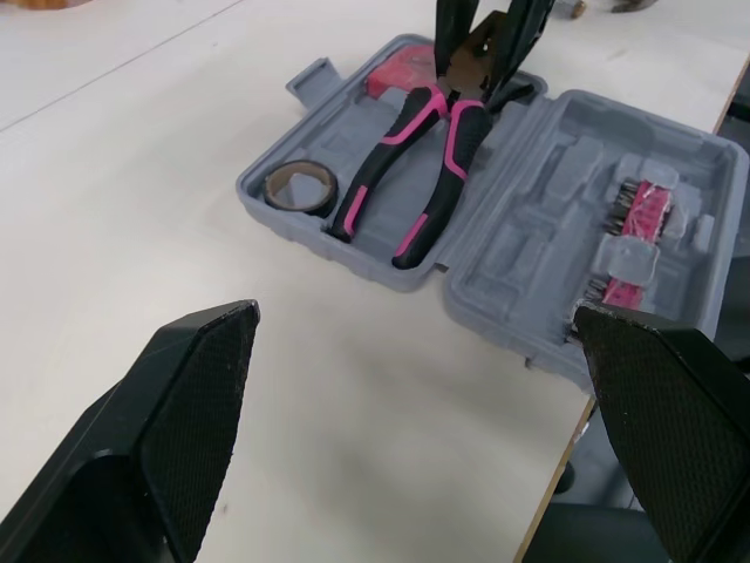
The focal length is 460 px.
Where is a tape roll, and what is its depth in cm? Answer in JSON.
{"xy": [279, 178], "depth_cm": 27.2}
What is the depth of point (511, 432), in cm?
19.7
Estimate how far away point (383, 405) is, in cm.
20.3
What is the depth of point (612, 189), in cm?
26.7
